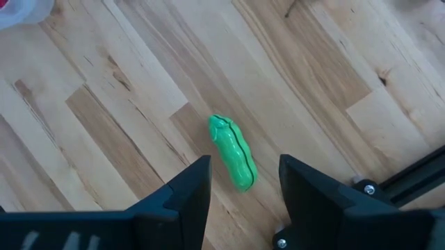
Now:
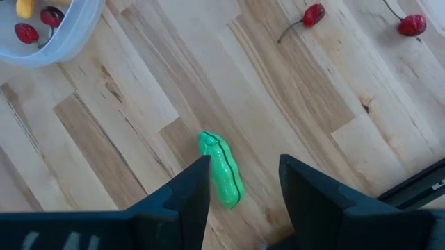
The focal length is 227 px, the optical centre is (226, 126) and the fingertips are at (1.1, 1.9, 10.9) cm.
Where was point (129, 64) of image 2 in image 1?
[135, 52]
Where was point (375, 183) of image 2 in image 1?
[394, 160]
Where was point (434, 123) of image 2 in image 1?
out of view
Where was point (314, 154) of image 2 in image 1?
[328, 132]
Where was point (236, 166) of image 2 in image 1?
[248, 148]
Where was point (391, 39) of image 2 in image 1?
[411, 2]
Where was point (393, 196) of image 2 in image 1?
[414, 172]
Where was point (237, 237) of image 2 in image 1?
[253, 219]
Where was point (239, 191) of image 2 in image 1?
[252, 173]
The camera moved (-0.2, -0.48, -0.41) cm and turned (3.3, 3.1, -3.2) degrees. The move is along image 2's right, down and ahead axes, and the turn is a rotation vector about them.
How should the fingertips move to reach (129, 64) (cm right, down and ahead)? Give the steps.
In image 1: (135, 52)
Lens distortion: small
Corrected for the turn = (135, 52) rotated by (-3.3, -3.1, 3.2) degrees = (126, 59)
Parallax in y = 59 - 64 = -5 px, too small to triangulate
Depth by eye ≈ 27.4 cm
Right of the camera = (x - centre x) * depth / focal length = (129 - 226) * 27.4 / 227 = -11.7 cm
Down from the camera = (y - centre y) * depth / focal length = (64 - 126) * 27.4 / 227 = -7.5 cm
From the fingertips = (right, down, depth) - fingertips = (-11.7, -7.5, 27.4) - (1.1, 1.9, 10.9) = (-12.8, -9.4, 16.5) cm
Would closing now pinch that exact spot? no
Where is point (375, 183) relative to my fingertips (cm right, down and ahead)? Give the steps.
In image 1: (394, 160)
Lens distortion: small
Corrected for the turn = (394, 160) rotated by (-3.3, -3.1, 3.2) degrees = (375, 181)
Parallax in y = 181 - 183 = -2 px, too small to triangulate
Depth by eye ≈ 25.2 cm
Right of the camera ≈ 16.7 cm
Down from the camera ≈ 6.5 cm
From the fingertips = (right, down, depth) - fingertips = (16.7, 6.5, 25.2) - (1.1, 1.9, 10.9) = (15.6, 4.6, 14.3) cm
Would closing now pinch that exact spot? no
